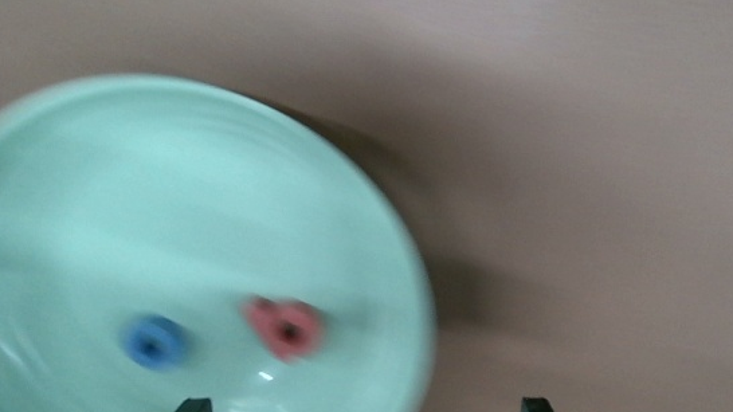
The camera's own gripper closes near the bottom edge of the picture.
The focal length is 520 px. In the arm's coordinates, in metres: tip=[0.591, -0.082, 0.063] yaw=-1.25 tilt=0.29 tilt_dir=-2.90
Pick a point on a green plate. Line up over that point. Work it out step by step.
Green plate: pixel (168, 179)
Spot straight below the gripper: (380, 307)
Offset right in the picture ≈ -0.084 m
Offset up in the picture ≈ 0.057 m
Picture right, in the arm's axes = (cos(yaw), sin(yaw)) = (cos(-1.25), sin(-1.25)) = (0.315, -0.949)
Picture up, in the arm's axes = (-sin(yaw), cos(yaw)) = (0.949, 0.315)
Move = offset right × picture right + offset up × picture up = -0.084 × (0.315, -0.949) + 0.057 × (0.949, 0.315) = (0.028, 0.098) m
Goal = tip + move = (0.591, -0.082) + (0.028, 0.098) = (0.619, 0.016) m
Length of the move = √(0.028² + 0.098²) = 0.102 m
Already lined up (within 0.02 m)? 0.102 ≥ 0.02, so no
